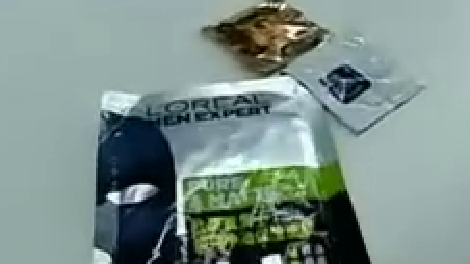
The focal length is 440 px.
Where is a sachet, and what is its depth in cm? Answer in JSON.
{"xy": [233, 242], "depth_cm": 18.4}
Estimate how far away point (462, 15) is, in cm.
29.4
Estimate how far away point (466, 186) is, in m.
0.20
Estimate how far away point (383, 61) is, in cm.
25.9
